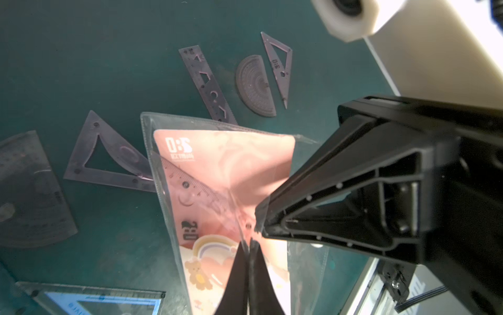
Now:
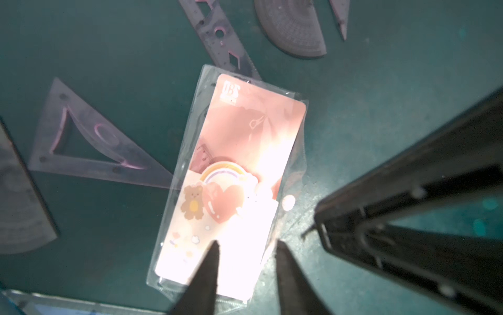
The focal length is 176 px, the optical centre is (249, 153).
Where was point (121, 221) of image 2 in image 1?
[134, 220]
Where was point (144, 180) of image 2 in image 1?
[155, 189]
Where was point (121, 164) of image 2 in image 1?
[138, 176]
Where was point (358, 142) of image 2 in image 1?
[294, 170]
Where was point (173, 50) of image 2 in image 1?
[182, 102]
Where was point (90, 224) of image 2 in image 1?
[108, 222]
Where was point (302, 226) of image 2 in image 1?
hidden
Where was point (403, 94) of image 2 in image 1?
[317, 143]
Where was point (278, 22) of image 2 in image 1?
[249, 94]
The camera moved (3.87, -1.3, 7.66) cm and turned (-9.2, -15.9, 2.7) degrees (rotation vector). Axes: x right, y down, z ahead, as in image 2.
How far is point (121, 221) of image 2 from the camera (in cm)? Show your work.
In image 1: (134, 220)
Lens distortion: small
Corrected for the turn = (134, 220) rotated by (9.2, 15.9, -2.7) degrees = (200, 187)
Disparity in x = 200 - 121 = 79 px
Pixels from centre = 200 - 249 = -49 px
Depth = (focal length · move right - pixels from centre · move ahead) / disparity = (176 · 3.87 - (-49) · 7.66) / 79 = (681.12 - (-375.34)) / 79 = 1056.46 / 79 = 13.4 cm
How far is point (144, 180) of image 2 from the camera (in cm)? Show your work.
In image 1: (155, 189)
Lens distortion: small
Corrected for the turn = (155, 189) rotated by (9.2, 15.9, -2.7) degrees = (213, 161)
Disparity in x = 213 - 144 = 69 px
Pixels from centre = 213 - 249 = -36 px
Depth = (focal length · move right - pixels from centre · move ahead) / disparity = (176 · 3.87 - (-36) · 7.66) / 69 = (681.12 - (-275.76)) / 69 = 956.88 / 69 = 13.9 cm
